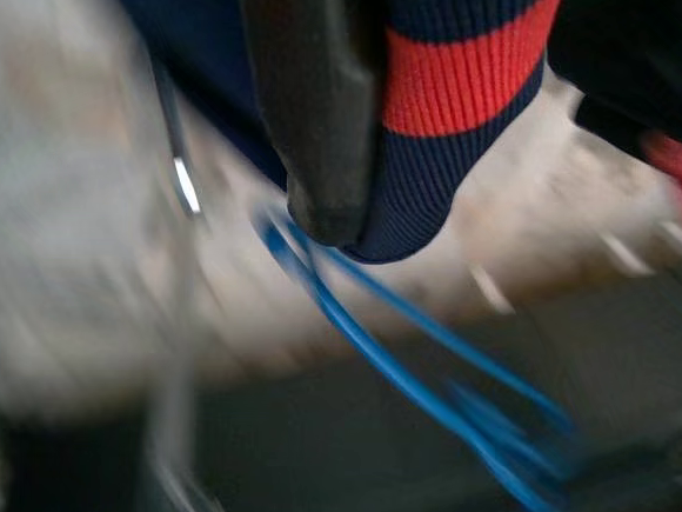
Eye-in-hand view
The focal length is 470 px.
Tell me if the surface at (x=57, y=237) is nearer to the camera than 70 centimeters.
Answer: nope
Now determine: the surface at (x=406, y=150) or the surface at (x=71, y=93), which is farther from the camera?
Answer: surface at (x=71, y=93)
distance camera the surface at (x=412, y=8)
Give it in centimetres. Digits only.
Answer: 6.3
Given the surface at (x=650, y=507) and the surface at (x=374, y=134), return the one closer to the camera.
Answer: surface at (x=374, y=134)
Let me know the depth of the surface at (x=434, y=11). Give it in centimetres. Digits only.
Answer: 6.2
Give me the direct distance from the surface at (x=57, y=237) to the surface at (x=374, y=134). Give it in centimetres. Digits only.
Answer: 100.8
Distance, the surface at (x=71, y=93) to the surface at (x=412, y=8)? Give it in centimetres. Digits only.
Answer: 88.0
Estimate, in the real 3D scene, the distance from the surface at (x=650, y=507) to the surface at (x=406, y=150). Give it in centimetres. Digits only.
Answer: 117.1
